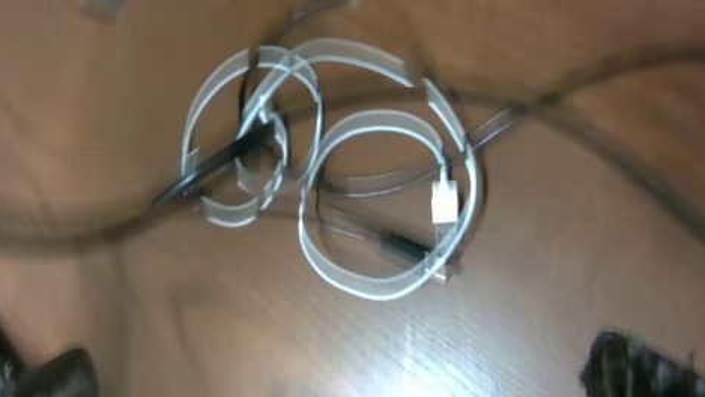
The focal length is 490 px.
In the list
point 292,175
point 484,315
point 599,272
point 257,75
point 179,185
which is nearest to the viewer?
point 599,272

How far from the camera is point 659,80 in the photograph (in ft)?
0.72

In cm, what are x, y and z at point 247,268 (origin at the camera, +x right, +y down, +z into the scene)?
(-7.1, 4.7, 32.3)

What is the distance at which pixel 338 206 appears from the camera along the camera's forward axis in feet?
0.96

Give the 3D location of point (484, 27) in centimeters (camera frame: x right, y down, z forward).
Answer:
(6.9, -9.0, 26.1)

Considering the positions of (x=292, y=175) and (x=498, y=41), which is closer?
(x=498, y=41)

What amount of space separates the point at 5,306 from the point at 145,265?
0.22 meters

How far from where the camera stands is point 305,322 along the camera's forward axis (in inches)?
11.66

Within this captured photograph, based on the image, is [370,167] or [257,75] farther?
[257,75]

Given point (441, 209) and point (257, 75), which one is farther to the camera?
point (257, 75)

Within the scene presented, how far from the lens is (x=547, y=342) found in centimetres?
23.0

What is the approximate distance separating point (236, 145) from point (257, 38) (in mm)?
76

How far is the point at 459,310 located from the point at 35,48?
50.4cm

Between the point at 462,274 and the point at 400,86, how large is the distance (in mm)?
111

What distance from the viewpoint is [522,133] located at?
0.25m

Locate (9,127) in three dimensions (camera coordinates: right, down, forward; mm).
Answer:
(-368, -77, 503)

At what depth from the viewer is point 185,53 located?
14.76 inches

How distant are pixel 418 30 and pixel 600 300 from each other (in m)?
0.17

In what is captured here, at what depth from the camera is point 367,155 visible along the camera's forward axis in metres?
0.29

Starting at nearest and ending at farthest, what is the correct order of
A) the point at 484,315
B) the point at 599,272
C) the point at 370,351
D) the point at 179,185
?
the point at 599,272
the point at 484,315
the point at 370,351
the point at 179,185

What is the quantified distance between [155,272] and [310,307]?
14.5 cm

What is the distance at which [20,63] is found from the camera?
0.51m

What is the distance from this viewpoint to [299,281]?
301 mm
